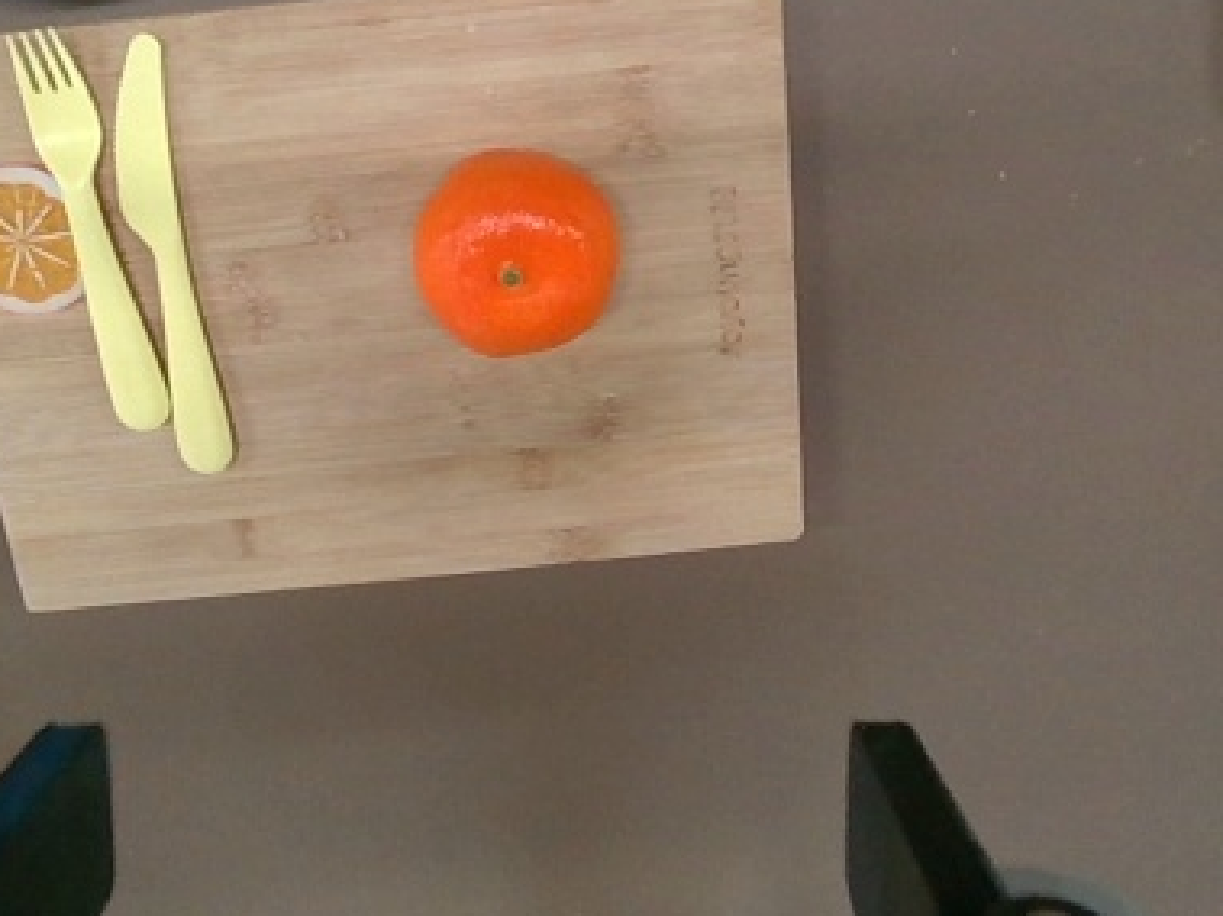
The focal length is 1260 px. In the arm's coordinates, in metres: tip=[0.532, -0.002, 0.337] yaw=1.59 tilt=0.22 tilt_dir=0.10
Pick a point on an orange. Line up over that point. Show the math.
Orange: at (521, 230)
Going straight down, the gripper lands at: (514, 214)
Offset right in the image: about 0.003 m
Offset up in the image: about -0.006 m
Image right, in the arm's axes = (cos(yaw), sin(yaw)) = (cos(1.59), sin(1.59)) = (-0.019, 1.000)
Image up, in the arm's axes = (-sin(yaw), cos(yaw)) = (-1.000, -0.019)
Move = offset right * image right + offset up * image up = 0.003 * (-0.019, 1.000) + (-0.006) * (-1.000, -0.019) = (0.006, 0.003) m
New position = tip + move = (0.532, -0.002) + (0.006, 0.003) = (0.538, 0.001) m
Distance to move = sqrt(0.006^2 + 0.003^2) = 0.007 m
Lined up to begin with (within 0.02 m)? 0.007 < 0.02, so yes
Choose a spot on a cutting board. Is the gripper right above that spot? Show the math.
Cutting board: at (398, 456)
Going straight down, the gripper lands at: (514, 214)
Offset right in the image: about -0.051 m
Offset up in the image: about -0.114 m
Image right, in the arm's axes = (cos(yaw), sin(yaw)) = (cos(1.59), sin(1.59)) = (-0.019, 1.000)
Image up, in the arm's axes = (-sin(yaw), cos(yaw)) = (-1.000, -0.019)
Move = offset right * image right + offset up * image up = -0.051 * (-0.019, 1.000) + (-0.114) * (-1.000, -0.019) = (0.115, -0.049) m
New position = tip + move = (0.532, -0.002) + (0.115, -0.049) = (0.647, -0.051) m
Distance to move = sqrt(0.115^2 + (-0.049)^2) = 0.125 m
Lined up (within 0.02 m)? 0.125 >= 0.02, so no
